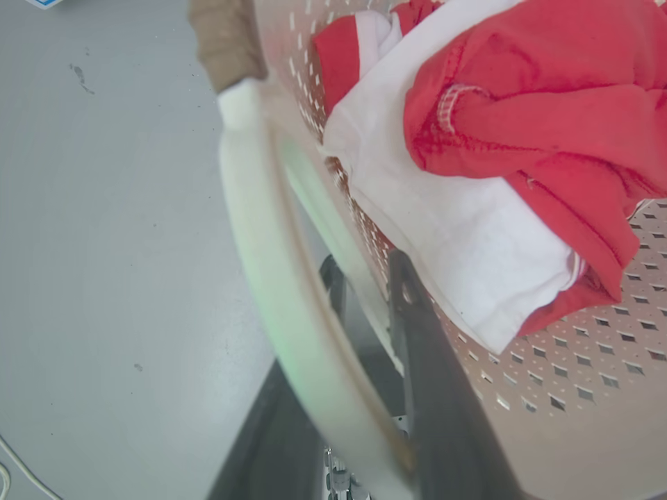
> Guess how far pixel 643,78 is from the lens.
139 millimetres
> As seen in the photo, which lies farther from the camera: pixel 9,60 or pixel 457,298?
pixel 9,60
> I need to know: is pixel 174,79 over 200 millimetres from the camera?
yep
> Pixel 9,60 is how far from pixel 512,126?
613 millimetres
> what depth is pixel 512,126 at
127 millimetres
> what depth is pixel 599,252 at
150 millimetres
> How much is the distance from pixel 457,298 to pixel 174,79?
464 millimetres
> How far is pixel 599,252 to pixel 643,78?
87 millimetres
